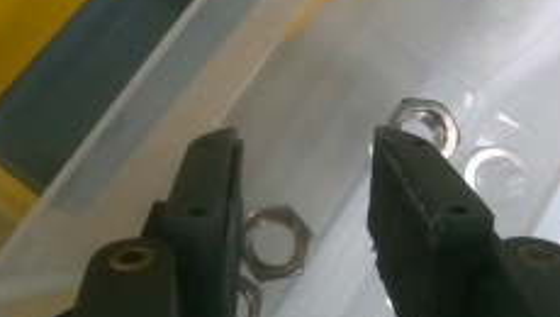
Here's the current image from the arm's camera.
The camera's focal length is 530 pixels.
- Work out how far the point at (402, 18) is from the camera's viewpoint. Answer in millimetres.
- roughly 199 millimetres
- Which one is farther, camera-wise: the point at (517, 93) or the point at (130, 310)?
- the point at (517, 93)
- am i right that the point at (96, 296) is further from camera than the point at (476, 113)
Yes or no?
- no
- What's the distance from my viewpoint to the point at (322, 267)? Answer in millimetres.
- roughly 183 millimetres
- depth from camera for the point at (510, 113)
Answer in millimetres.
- roughly 193 millimetres
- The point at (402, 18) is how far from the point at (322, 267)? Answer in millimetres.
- roughly 96 millimetres
